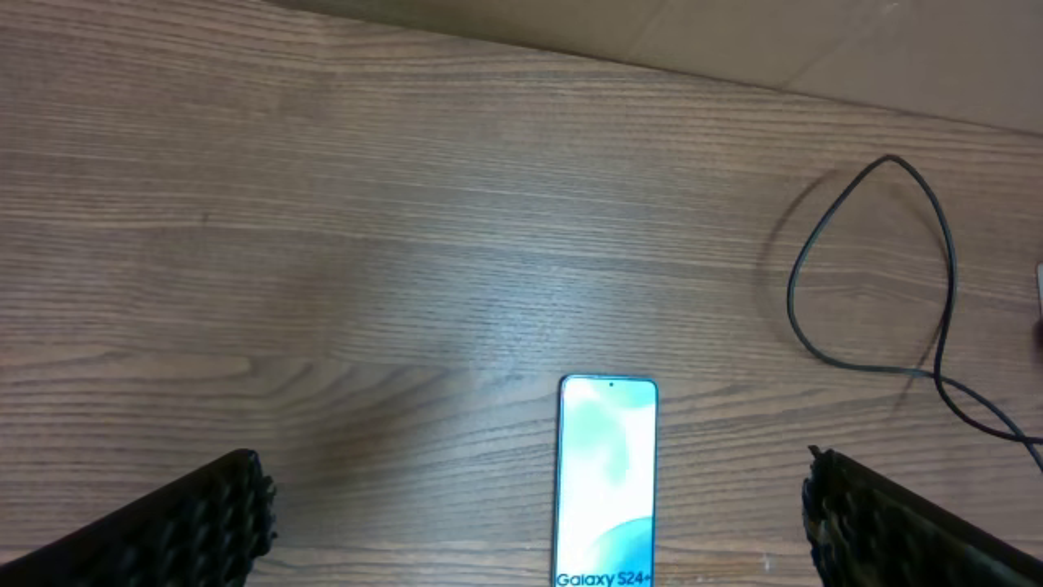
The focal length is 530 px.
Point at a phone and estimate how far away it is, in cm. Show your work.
Pixel: (610, 405)
Endpoints: (557, 480), (653, 483)
Span in the image = √((653 - 557)² + (483 - 480)²) = 96 px
Real span ≈ 7.3 cm
Depth = focal length × real span / span in the image = 530 × 7.3 / 96 = 40.3 cm
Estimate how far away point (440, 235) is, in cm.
38.9
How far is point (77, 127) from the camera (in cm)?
34.9
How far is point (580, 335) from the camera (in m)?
0.402
